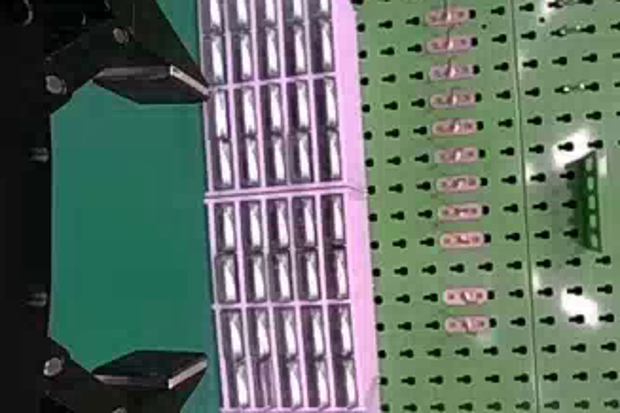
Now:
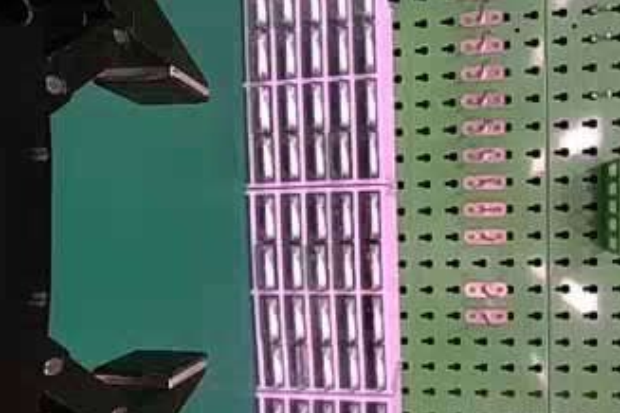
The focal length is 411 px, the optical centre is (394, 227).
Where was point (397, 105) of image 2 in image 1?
[364, 107]
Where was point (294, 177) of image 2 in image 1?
[254, 183]
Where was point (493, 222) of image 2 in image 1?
[469, 225]
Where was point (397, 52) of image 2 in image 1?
[362, 53]
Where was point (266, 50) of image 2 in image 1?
[221, 53]
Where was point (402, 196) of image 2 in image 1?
[374, 201]
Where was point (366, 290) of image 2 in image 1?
[332, 300]
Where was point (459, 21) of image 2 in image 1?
[425, 20]
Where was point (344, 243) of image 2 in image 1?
[307, 250]
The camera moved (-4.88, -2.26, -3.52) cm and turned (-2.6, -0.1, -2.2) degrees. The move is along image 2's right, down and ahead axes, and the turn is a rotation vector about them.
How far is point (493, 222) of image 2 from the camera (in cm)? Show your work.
Same point in image 1: (469, 225)
Lens distortion: small
Without the rotation = (469, 225) rotated by (2.6, 0.1, 2.2) degrees = (470, 209)
Parallax in x = 470 − 493 = -23 px
Pixels from centre = 470 − 394 = 76 px
Depth = (focal length × move right − pixels from centre × move ahead) / parallax = (411 × (-4.88) − 76 × (-3.52)) / (-23) = (-2005.68 − (-267.52)) / (-23) = -1738.16 / (-23) = 75.6 cm
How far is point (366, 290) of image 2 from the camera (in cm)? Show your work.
Same point in image 1: (332, 300)
Lens distortion: small
Without the rotation = (332, 300) rotated by (2.6, 0.1, 2.2) degrees = (331, 278)
Parallax in x = 331 − 366 = -35 px
Pixels from centre = 331 − 394 = -63 px
Depth = (focal length × move right − pixels from centre × move ahead) / parallax = (411 × (-4.88) − (-63) × (-3.52)) / (-35) = (-2005.68 − 221.76) / (-35) = -2227.44 / (-35) = 63.6 cm
